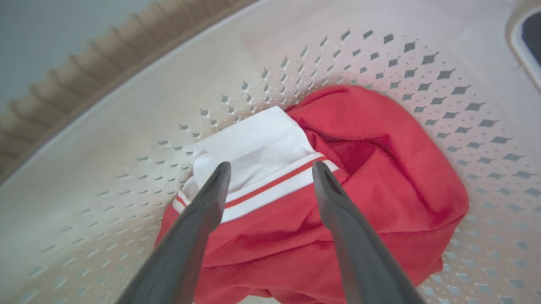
Q: For this image, determine the depth of the basket at (127, 126). Use a full sentence.
A: The photo places the basket at (127, 126) at a depth of 89 mm.
Q: Give me the depth of point (477, 52). Tell me briefly.
A: Point (477, 52) sits 96 mm from the camera.
Q: Which has the larger distance to the camera, point (456, 151) or point (452, 62)? Use a full sentence.
A: Of point (456, 151) and point (452, 62), the one farther from the camera is point (456, 151).
Q: What is the depth value of point (450, 153)? Tell me briefly.
A: Point (450, 153) lies at roughly 139 mm from the camera.
Q: Checking: how far is the basket at (127, 126) from point (477, 52)? Use a full sentence.
A: The straight-line distance between the basket at (127, 126) and point (477, 52) is 171 mm.
Q: Estimate the distance from the camera to point (438, 83). Use a full sentence.
A: Relative to the camera, point (438, 83) sits at a depth of 119 mm.
Q: What's the depth of point (488, 55) in this frame? Tell me briefly.
A: The depth of point (488, 55) is 93 mm.
Q: camera to point (436, 18) distance pls
Tell me briefly.
A: The range from the camera to point (436, 18) is 97 mm.
